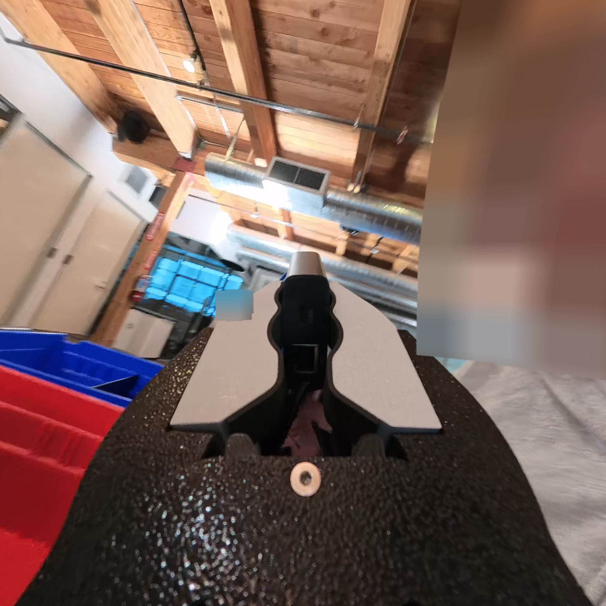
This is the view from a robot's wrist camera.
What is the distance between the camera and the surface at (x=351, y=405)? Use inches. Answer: 2.7
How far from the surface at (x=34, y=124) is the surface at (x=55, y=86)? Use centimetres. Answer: 53.7
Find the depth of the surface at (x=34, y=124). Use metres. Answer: 2.997
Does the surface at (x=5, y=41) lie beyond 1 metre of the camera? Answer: yes
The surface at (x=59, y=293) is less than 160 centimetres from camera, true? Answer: no
